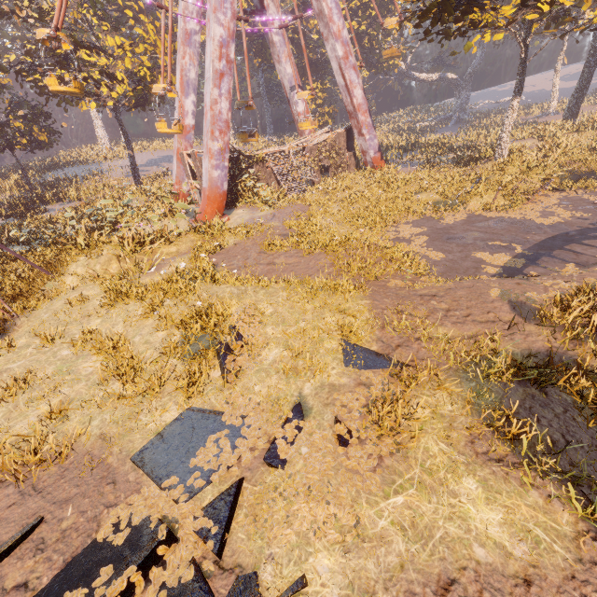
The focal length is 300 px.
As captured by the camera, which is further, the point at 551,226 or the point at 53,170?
the point at 53,170

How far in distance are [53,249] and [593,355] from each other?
22.1 metres

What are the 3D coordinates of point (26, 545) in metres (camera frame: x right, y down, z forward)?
(-4.11, 3.73, 4.52)

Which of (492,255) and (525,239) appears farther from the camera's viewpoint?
(525,239)

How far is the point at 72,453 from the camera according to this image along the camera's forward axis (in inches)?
222

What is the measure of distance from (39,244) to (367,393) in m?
21.2

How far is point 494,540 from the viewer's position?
3.69 meters

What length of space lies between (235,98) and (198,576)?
310 ft

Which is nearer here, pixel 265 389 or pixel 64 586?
pixel 64 586

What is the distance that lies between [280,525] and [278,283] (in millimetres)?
7165

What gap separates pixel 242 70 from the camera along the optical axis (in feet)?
221

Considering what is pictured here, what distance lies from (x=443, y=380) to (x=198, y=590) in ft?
16.7

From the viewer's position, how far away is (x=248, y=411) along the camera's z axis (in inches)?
241

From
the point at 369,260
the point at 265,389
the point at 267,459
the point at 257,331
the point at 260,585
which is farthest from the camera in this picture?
the point at 369,260

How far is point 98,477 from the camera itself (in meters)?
5.32

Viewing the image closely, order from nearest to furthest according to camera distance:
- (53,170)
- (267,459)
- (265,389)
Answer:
(267,459), (265,389), (53,170)

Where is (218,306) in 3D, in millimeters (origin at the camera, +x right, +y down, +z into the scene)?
(-2359, 234, 8828)

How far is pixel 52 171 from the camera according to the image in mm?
41750

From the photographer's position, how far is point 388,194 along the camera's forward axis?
1869 centimetres

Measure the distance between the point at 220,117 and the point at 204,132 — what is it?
1463 mm

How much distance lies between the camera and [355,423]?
5.29 metres

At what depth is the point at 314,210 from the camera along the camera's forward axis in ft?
61.7

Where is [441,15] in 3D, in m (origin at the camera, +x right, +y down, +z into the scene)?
(6.65, -13.14, 13.86)
